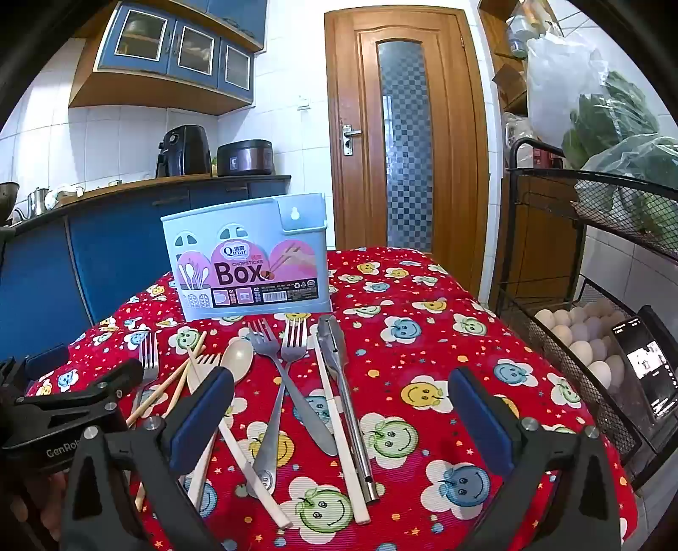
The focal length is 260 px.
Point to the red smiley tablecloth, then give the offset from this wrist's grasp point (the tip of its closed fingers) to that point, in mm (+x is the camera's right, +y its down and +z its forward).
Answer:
(424, 339), offset (76, 5, 98)

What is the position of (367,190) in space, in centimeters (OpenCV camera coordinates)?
(14.8, -56.5, 133.1)

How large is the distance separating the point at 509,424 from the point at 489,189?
1.463m

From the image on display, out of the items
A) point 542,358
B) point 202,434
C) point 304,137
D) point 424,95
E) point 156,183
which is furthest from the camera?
point 304,137

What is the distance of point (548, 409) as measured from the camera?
0.124 meters

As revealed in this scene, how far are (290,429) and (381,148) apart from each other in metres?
1.398

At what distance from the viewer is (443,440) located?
0.419 ft

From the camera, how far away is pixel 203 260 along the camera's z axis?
0.829 ft

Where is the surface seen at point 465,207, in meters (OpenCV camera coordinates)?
(0.682, -0.473, 1.235)

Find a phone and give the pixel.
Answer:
(644, 365)

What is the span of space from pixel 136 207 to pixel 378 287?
2.280 ft

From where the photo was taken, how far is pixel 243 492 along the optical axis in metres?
0.104

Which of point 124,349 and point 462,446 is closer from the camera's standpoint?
point 462,446

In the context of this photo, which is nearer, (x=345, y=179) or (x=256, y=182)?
(x=256, y=182)

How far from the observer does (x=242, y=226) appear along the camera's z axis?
0.244 meters

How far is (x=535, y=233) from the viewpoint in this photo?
72.6cm

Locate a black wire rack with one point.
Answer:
[551,204]

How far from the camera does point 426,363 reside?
195 mm

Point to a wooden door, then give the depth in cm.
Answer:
(407, 140), 117.6 cm

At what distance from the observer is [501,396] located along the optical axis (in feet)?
0.472

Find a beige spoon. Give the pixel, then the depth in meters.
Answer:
[238,360], 0.210 meters

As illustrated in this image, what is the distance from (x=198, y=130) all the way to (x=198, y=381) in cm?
119.1
